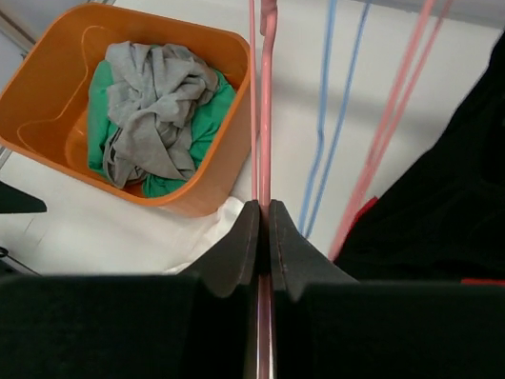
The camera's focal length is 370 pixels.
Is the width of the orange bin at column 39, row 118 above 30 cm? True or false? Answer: True
